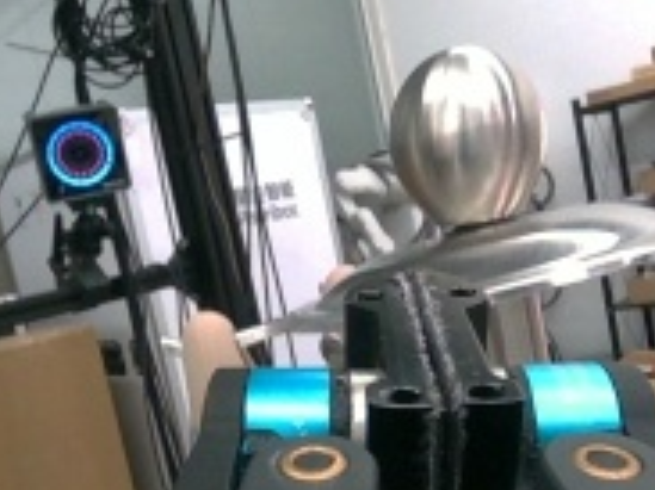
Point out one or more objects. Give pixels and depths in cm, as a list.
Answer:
- rack [588, 148]: 310.2 cm

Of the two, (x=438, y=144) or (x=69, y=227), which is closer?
(x=438, y=144)

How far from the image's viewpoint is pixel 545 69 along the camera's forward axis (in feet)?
10.47

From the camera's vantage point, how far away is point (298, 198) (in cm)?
237.4

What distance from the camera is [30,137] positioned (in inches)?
44.78

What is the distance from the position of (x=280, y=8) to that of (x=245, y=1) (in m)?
0.18

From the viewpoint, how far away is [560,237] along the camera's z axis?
0.15 metres

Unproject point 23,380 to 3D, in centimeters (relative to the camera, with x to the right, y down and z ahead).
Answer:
(-72.2, 32.5, 182.4)

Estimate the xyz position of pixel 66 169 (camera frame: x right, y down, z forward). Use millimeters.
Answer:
(-378, -107, 1139)

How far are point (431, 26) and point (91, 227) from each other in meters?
2.64

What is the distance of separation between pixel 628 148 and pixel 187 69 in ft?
7.10

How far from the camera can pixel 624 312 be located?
301.3 centimetres

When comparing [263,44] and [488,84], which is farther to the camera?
[263,44]

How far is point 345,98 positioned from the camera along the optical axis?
346.7 cm

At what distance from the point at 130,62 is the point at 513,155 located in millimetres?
1210

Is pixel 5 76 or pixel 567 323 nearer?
pixel 5 76

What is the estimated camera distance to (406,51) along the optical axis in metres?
3.63

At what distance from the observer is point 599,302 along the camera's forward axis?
121.27 inches
